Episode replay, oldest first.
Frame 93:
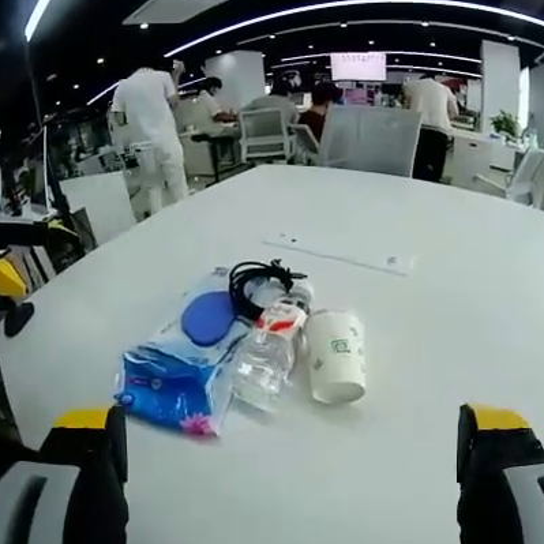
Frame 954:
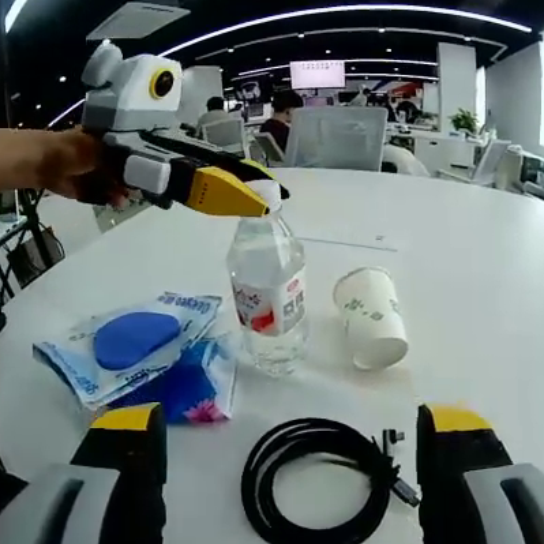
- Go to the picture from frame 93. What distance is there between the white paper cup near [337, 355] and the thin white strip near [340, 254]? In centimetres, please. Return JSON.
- {"result_cm": 29.3}
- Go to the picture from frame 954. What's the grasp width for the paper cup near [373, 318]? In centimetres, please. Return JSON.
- {"result_cm": 5.5}
